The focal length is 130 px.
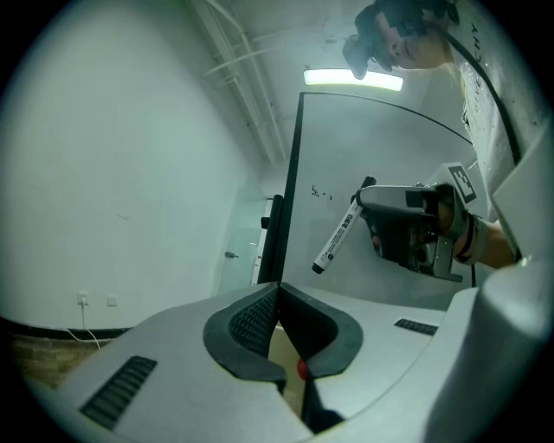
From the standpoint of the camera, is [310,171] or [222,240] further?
[222,240]

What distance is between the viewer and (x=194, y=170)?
1.329 meters

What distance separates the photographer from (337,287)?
20.0 cm

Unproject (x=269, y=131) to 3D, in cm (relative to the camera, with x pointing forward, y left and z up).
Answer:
(234.3, 14.1, 181.0)

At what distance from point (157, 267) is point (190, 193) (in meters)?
0.876

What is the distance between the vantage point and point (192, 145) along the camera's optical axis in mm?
1239

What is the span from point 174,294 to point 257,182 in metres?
2.392

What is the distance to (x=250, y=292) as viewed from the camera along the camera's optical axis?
3.56 inches

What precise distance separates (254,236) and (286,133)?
224.1cm

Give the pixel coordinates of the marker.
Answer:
[337, 240]

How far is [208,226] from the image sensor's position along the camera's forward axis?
5.274 feet

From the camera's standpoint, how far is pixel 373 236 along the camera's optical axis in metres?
0.154

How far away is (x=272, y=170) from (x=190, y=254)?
2.358 m

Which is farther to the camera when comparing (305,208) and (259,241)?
(259,241)

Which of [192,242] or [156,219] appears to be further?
[192,242]

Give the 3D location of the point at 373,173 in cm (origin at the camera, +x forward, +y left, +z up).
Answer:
(26.2, -23.3, 11.3)

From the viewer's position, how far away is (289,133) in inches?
95.10

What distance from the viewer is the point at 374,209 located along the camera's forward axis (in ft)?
0.402
